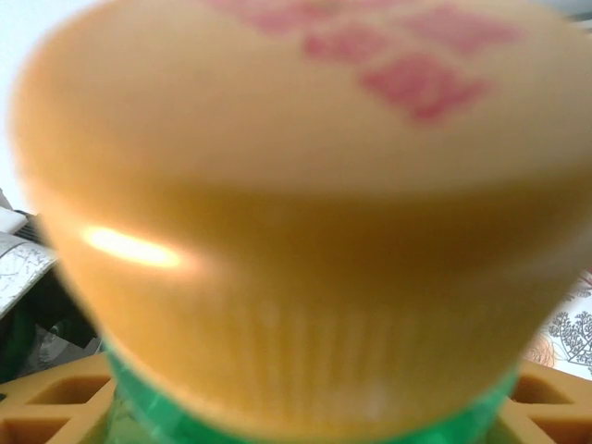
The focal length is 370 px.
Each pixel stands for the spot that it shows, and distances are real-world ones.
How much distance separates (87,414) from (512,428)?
67 mm

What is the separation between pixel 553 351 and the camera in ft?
1.010

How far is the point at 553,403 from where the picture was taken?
0.206 feet

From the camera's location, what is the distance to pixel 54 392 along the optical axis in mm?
68

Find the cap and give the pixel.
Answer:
[278,213]

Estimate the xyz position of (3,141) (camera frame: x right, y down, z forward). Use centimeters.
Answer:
(-42.5, -11.5, 52.2)

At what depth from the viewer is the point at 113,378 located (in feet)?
0.231

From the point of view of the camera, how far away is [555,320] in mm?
315

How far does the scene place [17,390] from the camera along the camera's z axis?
0.216ft

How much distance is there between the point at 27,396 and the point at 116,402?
0.015m

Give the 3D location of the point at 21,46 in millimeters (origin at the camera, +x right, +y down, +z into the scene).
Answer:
(-378, -240, 497)

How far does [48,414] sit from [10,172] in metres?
0.616

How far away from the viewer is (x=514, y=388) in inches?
2.88

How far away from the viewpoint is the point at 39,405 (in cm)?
6.1
